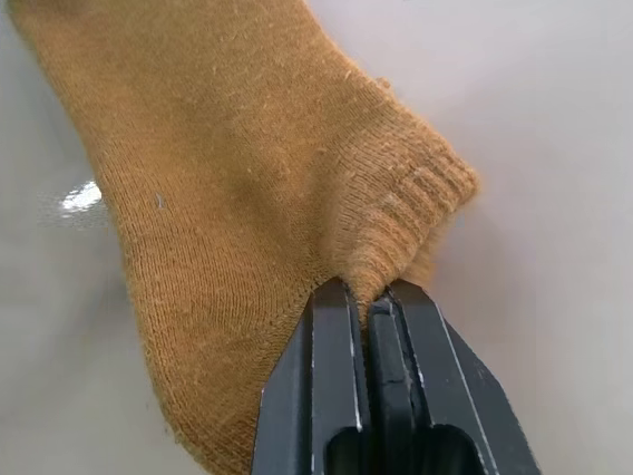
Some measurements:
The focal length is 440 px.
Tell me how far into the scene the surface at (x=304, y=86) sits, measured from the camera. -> 0.115 m
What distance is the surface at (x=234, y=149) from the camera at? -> 0.116 m
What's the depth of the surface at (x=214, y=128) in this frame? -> 0.119 m
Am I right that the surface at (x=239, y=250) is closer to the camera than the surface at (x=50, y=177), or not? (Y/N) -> Y
